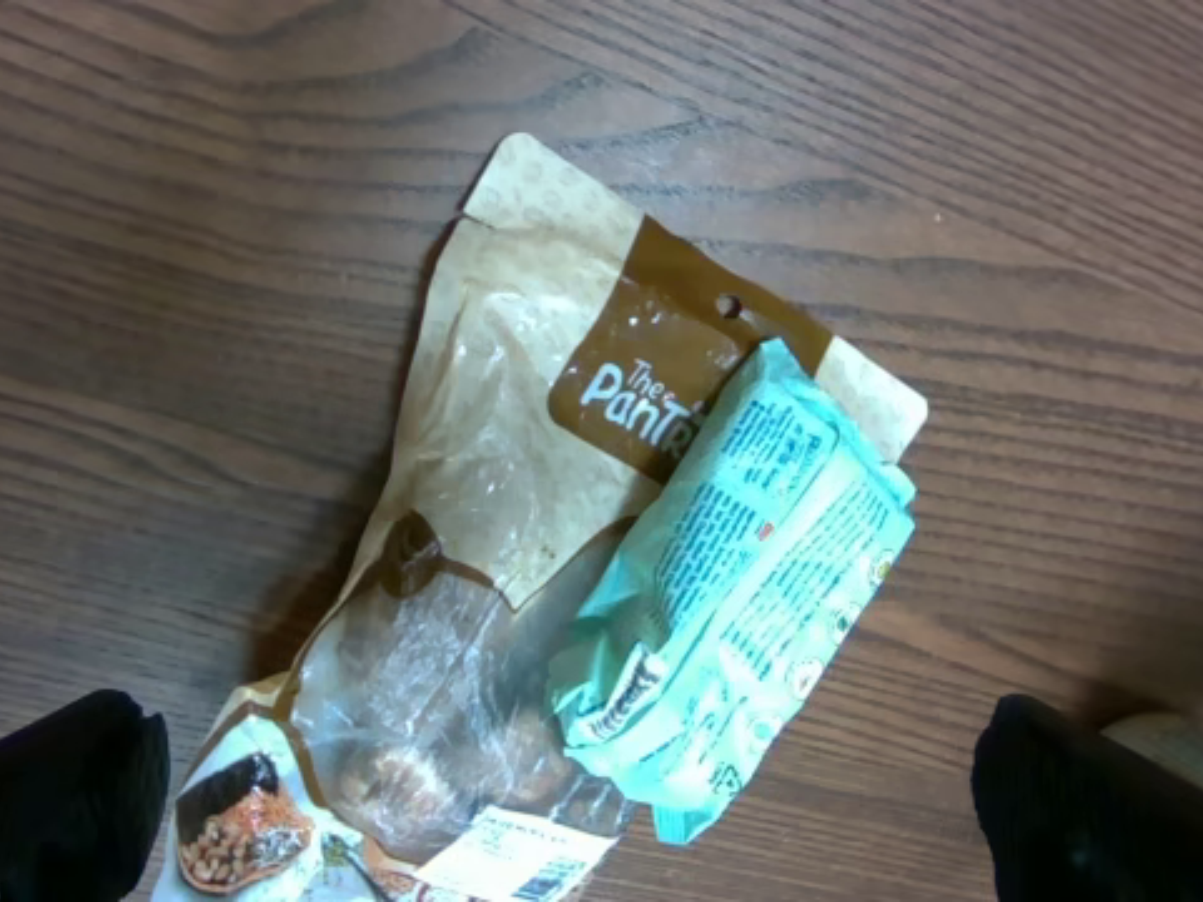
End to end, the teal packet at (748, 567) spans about 11.6 cm.
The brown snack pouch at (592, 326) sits 21.3 cm from the camera.
